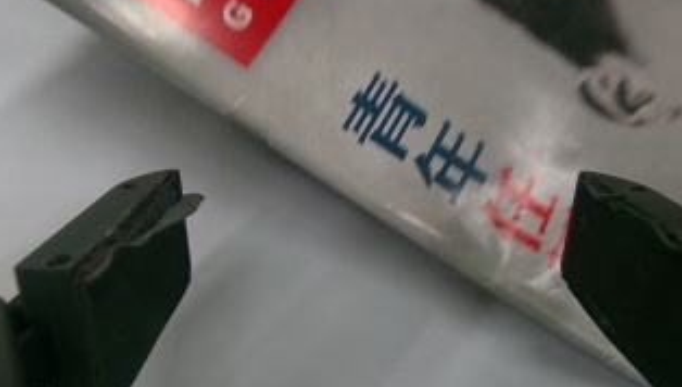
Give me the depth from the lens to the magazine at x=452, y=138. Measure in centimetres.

10.8 centimetres.

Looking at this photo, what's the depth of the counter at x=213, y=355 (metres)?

0.109 metres.

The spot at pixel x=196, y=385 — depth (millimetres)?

106 millimetres.

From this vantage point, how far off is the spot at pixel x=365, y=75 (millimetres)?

106 millimetres.

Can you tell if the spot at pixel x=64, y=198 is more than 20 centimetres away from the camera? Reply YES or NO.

NO.

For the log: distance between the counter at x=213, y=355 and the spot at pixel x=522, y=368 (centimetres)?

7.7 centimetres.

